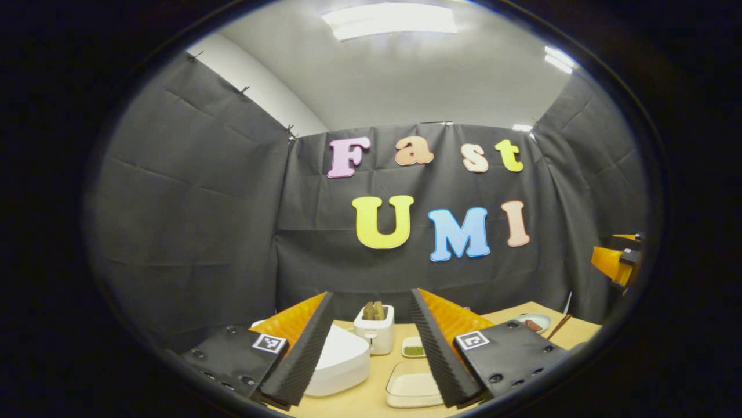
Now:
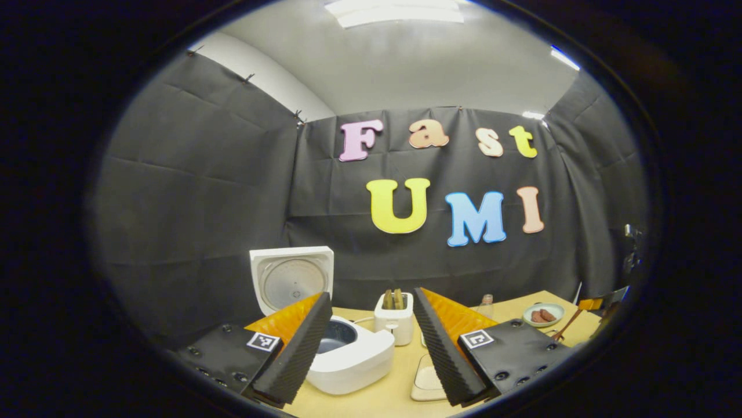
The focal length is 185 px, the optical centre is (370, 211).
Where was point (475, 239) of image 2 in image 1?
[458, 254]
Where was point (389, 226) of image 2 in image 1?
[373, 241]
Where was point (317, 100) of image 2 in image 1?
[310, 114]
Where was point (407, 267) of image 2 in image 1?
[391, 281]
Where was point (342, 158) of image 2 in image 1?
[330, 174]
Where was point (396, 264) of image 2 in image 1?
[380, 278]
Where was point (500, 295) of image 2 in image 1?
[484, 307]
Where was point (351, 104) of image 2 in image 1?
[342, 119]
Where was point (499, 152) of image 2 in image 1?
[484, 167]
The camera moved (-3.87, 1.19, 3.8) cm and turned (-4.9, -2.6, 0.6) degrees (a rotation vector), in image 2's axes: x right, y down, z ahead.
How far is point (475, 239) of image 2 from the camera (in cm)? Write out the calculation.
Same point in image 1: (458, 254)
Lens distortion: too large to triangulate
Estimated depth ≈ 87.8 cm
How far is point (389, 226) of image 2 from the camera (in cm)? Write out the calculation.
Same point in image 1: (373, 241)
Lens distortion: small
With the camera's turn undone = (373, 241) rotated by (4.9, 2.6, -0.6) degrees = (382, 225)
Disparity in x = 382 - 389 = -7 px, too small to triangulate
Estimated depth ≈ 100.4 cm
